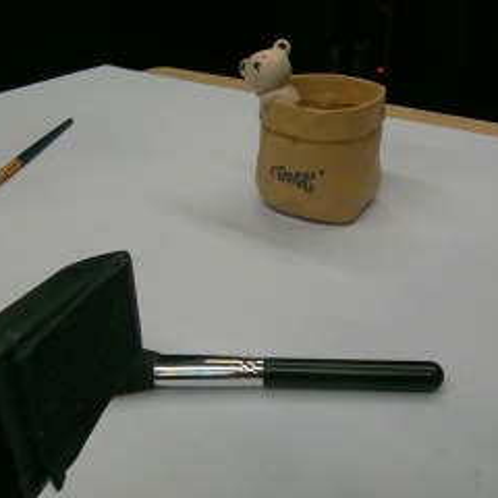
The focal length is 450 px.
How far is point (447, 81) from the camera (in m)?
1.762
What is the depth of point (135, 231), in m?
0.293
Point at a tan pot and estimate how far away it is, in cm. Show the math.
Location: (318, 167)
Opposite edges: (259, 141), (379, 153)
Span in the image = √((379 - 259)² + (153 - 141)²) = 121 px
Actual span ≈ 7.5 cm
Depth = focal length · actual span / span in the image = 450 · 7.5 / 121 = 27.9 cm
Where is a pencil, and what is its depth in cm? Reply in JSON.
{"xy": [34, 150], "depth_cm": 39.8}
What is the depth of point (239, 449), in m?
0.168
